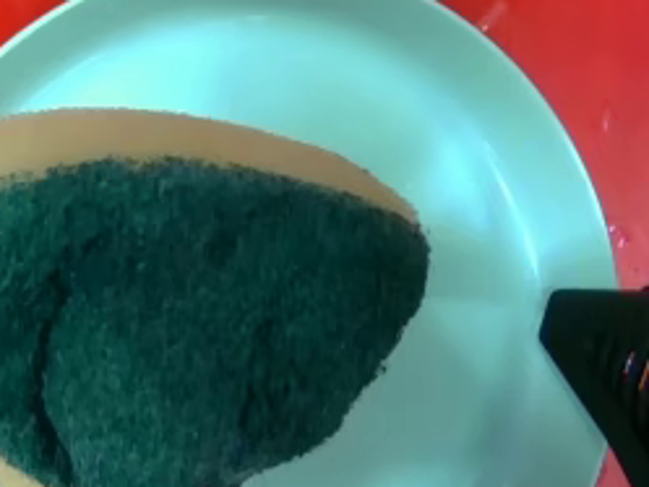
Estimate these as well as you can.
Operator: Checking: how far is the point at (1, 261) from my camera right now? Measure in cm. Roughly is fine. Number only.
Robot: 8
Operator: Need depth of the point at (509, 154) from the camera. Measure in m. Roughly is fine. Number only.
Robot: 0.23
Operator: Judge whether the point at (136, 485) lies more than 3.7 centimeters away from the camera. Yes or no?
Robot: yes
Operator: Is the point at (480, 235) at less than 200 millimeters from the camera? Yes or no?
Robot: no
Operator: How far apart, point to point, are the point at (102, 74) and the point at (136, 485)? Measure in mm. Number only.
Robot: 134
